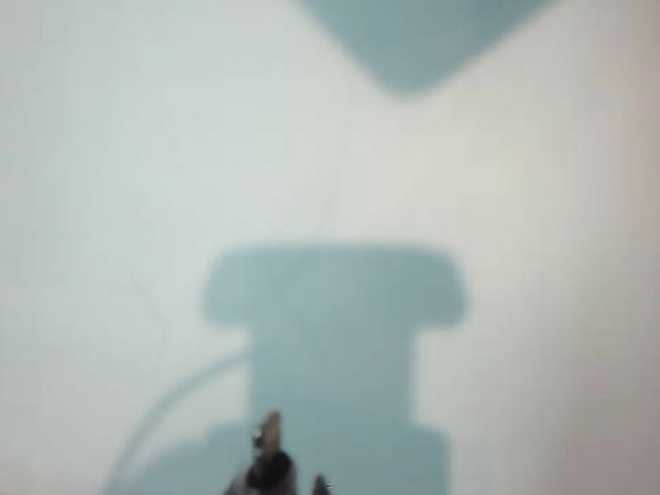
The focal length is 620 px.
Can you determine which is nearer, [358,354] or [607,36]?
[607,36]

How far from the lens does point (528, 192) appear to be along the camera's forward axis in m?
0.190

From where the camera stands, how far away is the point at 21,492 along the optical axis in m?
0.232

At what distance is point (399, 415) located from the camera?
0.669 feet

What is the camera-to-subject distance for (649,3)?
17.8 cm

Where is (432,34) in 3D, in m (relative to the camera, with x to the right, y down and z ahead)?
(0.032, -0.065, 0.191)

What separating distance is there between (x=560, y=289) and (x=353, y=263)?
6.5 cm

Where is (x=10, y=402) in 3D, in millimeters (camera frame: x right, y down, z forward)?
(-118, 57, 231)

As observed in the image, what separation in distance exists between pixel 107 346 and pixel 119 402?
0.067 ft

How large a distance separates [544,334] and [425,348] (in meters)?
0.037

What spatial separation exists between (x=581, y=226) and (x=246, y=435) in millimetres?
130

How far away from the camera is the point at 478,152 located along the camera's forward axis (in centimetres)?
19.2

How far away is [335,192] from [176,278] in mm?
63

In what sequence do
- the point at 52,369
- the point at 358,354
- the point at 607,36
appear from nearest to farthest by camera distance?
the point at 607,36 < the point at 358,354 < the point at 52,369

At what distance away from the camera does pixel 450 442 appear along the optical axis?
20.1 cm

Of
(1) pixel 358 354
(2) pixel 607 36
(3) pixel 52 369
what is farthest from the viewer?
(3) pixel 52 369

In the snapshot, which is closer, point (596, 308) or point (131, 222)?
point (596, 308)

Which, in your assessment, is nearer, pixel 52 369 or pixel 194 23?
pixel 194 23

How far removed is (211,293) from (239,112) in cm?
6.2

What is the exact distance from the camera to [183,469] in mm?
220

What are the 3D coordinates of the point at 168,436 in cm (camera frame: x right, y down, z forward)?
(-5.7, 6.7, 22.0)

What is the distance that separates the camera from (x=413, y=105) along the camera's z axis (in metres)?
0.195

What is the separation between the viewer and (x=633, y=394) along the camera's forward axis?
0.623ft
